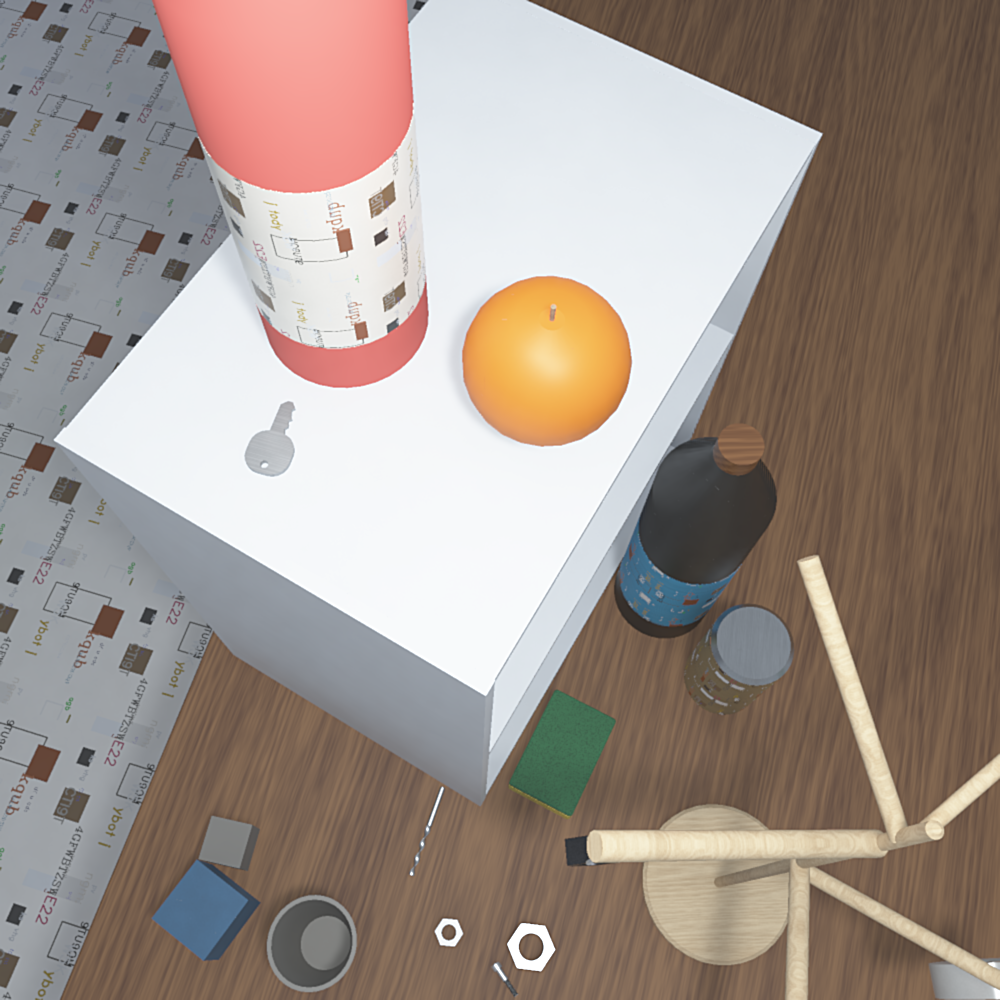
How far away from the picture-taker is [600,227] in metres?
0.59

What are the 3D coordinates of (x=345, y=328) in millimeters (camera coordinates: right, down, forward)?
(-73, -81, 497)

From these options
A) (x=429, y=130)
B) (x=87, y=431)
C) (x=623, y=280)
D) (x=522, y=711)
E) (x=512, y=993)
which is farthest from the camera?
(x=522, y=711)

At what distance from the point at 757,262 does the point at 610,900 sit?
1.698ft

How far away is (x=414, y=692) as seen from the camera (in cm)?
58.6

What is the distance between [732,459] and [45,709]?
53.01 inches

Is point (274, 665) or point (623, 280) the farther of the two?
point (274, 665)

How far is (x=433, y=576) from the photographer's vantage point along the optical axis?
0.51 metres

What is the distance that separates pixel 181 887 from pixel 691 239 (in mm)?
608

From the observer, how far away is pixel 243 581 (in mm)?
582

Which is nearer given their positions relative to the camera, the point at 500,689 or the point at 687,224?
the point at 687,224

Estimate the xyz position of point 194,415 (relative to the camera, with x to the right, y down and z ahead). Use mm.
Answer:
(-157, -44, 541)

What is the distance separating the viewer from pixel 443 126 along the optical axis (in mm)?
618

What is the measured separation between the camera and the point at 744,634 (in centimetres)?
82.3

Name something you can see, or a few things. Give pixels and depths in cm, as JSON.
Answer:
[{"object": "bottle", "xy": [695, 531], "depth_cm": 72.7}, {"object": "can", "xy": [738, 659], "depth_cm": 81.5}]

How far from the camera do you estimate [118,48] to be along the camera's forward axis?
217.5 cm

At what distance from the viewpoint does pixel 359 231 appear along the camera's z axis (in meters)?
0.44

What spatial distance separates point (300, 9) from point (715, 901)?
74.3 cm
